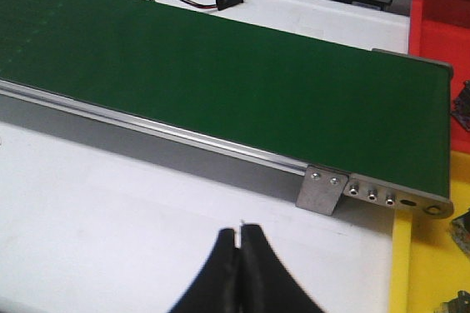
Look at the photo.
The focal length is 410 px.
Prompt: Estimate the vertical offset, in the gripper's frame, from the end-effector axis to the yellow tray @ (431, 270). [millimeters]
Response: Estimate: 151 mm down.

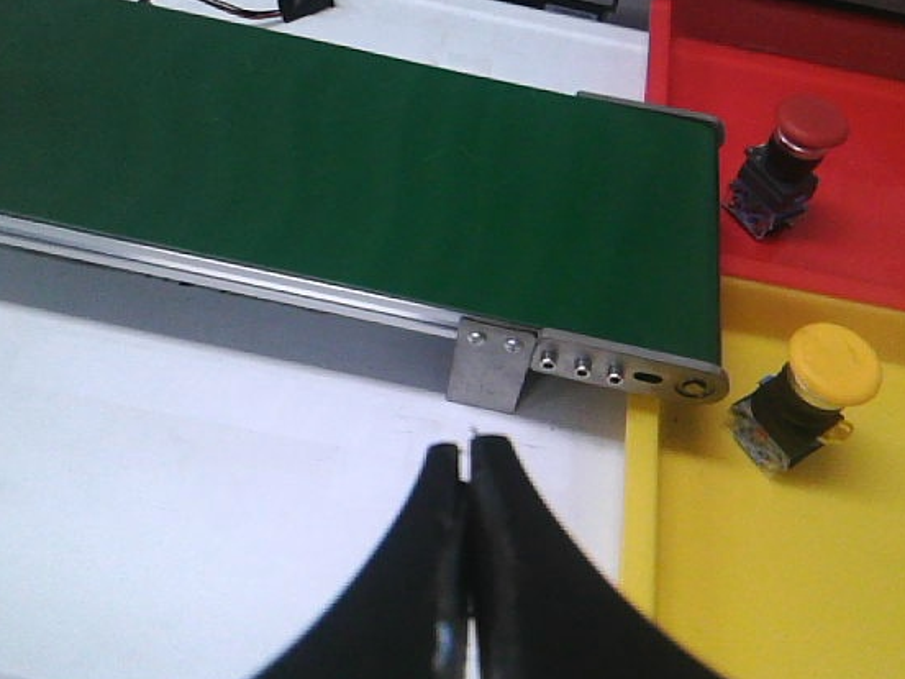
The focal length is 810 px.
Prompt: Estimate the vertical offset, in the gripper's frame, from the end-effector axis to the yellow tray @ (833, 576). [millimeters]
Response: Estimate: 172 mm down.

